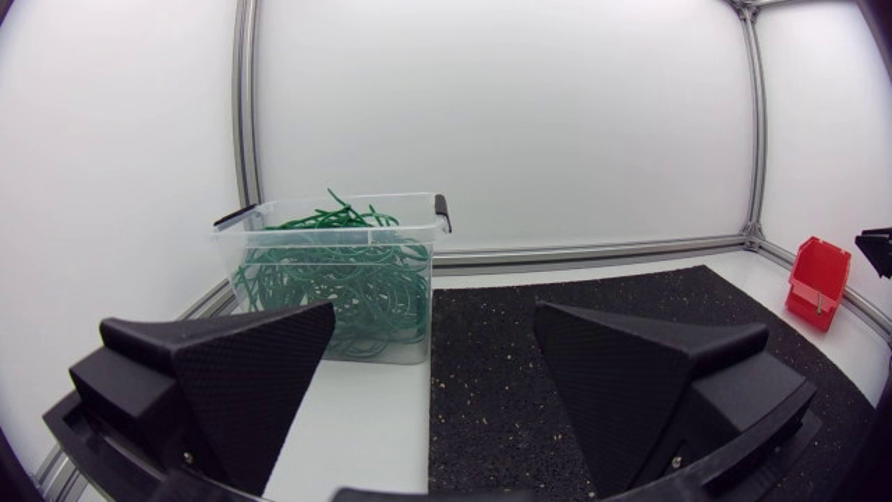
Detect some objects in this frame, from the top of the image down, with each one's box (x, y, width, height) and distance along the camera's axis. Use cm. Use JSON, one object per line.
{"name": "clear plastic bin", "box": [213, 192, 239, 172], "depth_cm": 31.0}
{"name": "black speckled mat", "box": [429, 266, 443, 236], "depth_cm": 24.8}

